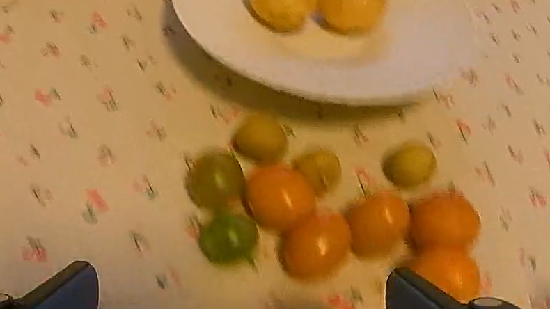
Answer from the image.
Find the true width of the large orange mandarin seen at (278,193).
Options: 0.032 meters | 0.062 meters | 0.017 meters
0.032 meters
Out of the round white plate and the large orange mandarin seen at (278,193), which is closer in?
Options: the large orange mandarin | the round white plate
the large orange mandarin
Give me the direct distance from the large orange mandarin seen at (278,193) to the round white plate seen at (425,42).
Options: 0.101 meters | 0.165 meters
0.165 meters
